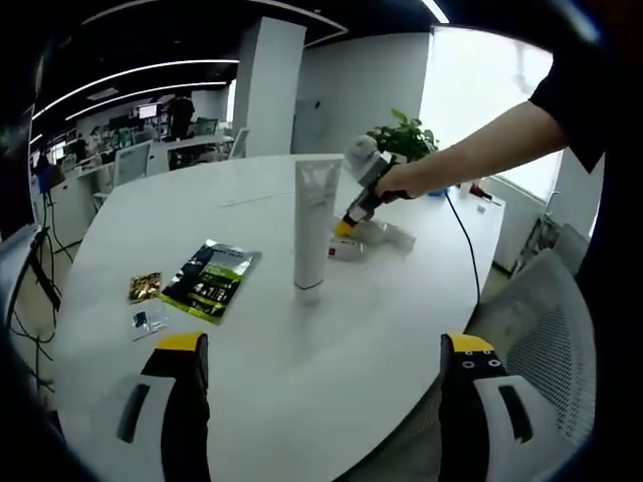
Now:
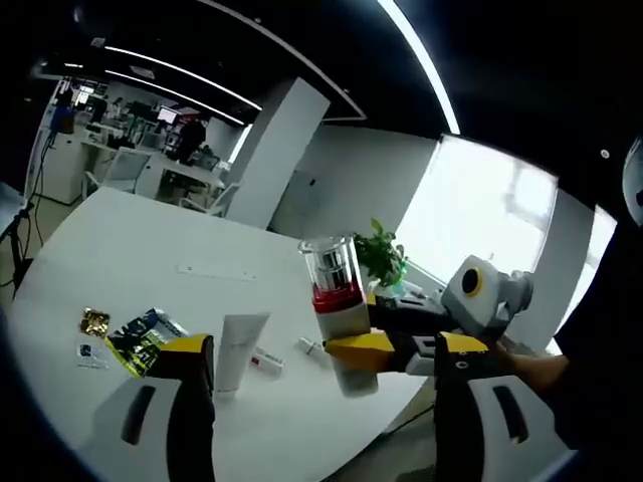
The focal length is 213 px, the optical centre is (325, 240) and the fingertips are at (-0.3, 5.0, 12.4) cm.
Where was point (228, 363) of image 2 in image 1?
[308, 238]
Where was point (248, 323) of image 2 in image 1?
[324, 170]
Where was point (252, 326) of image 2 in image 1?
[329, 175]
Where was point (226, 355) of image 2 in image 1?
[305, 227]
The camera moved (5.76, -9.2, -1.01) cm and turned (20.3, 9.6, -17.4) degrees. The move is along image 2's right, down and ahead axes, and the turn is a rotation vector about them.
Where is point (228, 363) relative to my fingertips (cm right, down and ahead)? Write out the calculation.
Same point in image 1: (308, 238)
Lens distortion: too large to triangulate
Depth by eye ≈ 21.7 cm
Right of the camera ≈ -12.3 cm
Down from the camera ≈ 15.6 cm
Offset = (right, down, depth) − fingertips = (-12.3, 15.6, 21.7) − (-0.3, 5.0, 12.4) = (-12.0, 10.6, 9.3) cm
If I closed now, would that point be between the fingertips? no
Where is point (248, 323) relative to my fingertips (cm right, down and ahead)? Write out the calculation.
Same point in image 1: (324, 170)
Lens distortion: too large to triangulate
Depth by eye ≈ 21.7 cm
Right of the camera ≈ -8.7 cm
Down from the camera ≈ 9.4 cm
Offset = (right, down, depth) − fingertips = (-8.7, 9.4, 21.7) − (-0.3, 5.0, 12.4) = (-8.4, 4.4, 9.3) cm
If I closed now, would that point be between the fingertips? no
